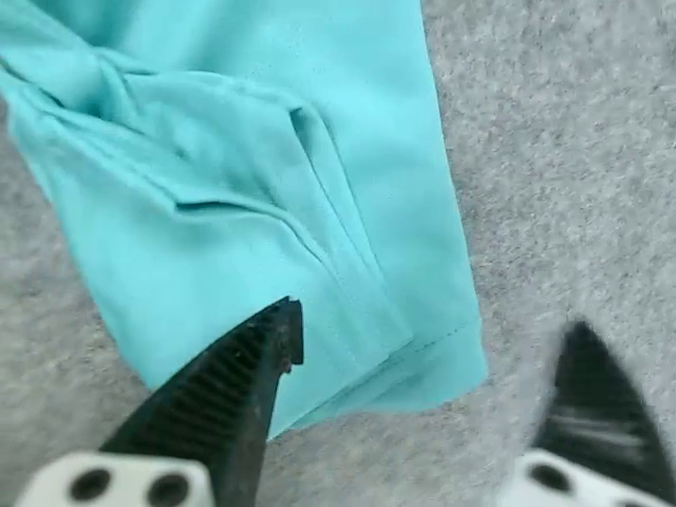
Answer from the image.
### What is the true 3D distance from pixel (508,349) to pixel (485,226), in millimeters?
71 mm.

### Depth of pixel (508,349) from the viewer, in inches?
9.2 in.

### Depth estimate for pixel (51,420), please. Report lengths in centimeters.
17.5 cm.

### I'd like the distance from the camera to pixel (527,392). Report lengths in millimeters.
252 mm.

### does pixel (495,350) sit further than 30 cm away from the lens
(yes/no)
No.

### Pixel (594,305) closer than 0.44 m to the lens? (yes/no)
Yes.

